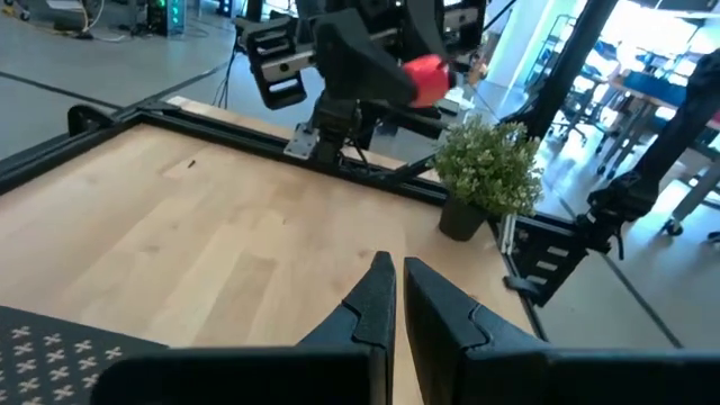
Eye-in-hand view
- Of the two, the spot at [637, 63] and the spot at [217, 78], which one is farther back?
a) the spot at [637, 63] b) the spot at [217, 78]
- a)
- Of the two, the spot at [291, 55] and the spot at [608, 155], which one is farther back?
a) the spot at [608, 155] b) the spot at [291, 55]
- a)
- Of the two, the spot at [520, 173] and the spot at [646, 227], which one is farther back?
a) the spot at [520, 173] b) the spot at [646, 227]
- b)
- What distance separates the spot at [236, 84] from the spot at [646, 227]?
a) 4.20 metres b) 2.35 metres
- a)
